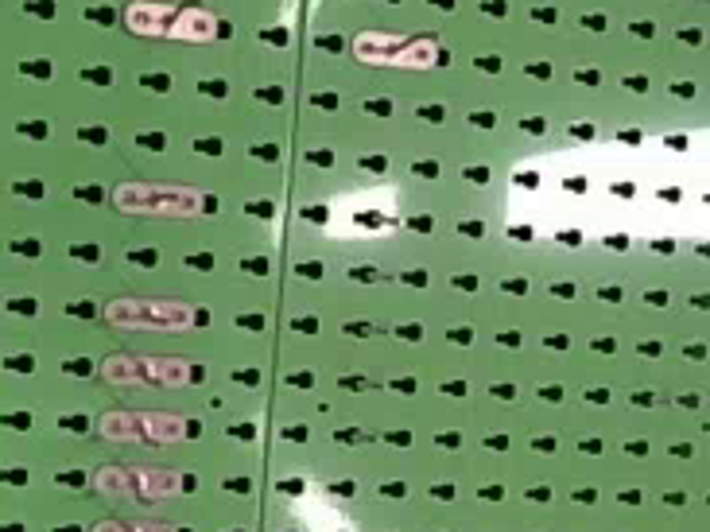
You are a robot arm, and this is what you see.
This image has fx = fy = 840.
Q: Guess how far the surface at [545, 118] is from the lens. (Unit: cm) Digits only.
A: 82.3
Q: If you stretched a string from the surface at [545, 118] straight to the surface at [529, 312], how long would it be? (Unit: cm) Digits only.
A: 18.0
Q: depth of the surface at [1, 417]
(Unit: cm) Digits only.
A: 68.3
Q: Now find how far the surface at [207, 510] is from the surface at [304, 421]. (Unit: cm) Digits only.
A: 12.0
